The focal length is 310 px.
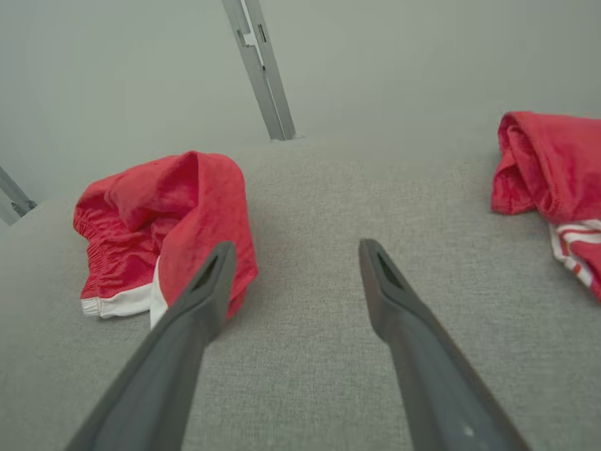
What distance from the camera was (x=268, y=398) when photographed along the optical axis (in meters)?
0.191

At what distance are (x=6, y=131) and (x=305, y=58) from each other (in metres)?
1.011

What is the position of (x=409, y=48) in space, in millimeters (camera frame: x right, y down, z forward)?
(234, -379, 664)

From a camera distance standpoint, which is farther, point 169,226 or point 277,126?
point 277,126

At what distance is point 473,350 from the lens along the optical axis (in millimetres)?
181

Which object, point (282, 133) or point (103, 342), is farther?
point (282, 133)

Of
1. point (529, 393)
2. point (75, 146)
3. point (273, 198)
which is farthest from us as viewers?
point (75, 146)

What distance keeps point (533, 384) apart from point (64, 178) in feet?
4.345

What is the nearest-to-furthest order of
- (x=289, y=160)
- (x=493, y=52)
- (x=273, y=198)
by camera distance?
(x=273, y=198) < (x=289, y=160) < (x=493, y=52)

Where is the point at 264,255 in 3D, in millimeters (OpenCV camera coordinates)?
(-32, 27, 277)

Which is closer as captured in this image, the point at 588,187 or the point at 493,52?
the point at 588,187

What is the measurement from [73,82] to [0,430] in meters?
0.897

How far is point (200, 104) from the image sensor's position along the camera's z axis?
0.808 m

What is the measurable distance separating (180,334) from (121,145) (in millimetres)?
1036

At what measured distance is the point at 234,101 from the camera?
2.600 ft

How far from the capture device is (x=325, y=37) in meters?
0.671

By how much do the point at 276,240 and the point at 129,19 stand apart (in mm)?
749

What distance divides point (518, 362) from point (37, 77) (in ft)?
3.876

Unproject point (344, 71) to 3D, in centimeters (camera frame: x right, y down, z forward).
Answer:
(10.0, -35.3, 71.2)

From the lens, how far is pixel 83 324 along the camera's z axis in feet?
0.908

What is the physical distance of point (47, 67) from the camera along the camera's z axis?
0.789 metres

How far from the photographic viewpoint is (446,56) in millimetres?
663

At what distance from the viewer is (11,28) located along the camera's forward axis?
730 millimetres
